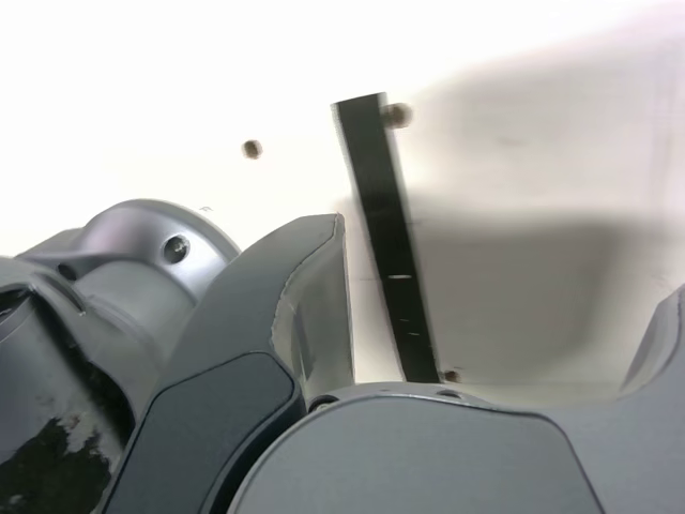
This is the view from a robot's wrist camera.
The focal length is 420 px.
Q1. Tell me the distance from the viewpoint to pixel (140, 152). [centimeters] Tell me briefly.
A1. Maybe 19.5 cm.

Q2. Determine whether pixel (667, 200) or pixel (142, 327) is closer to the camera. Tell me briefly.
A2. It looks like pixel (667, 200) is nearer.

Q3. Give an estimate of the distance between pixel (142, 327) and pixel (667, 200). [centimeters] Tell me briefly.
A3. Just about 21.2 cm.

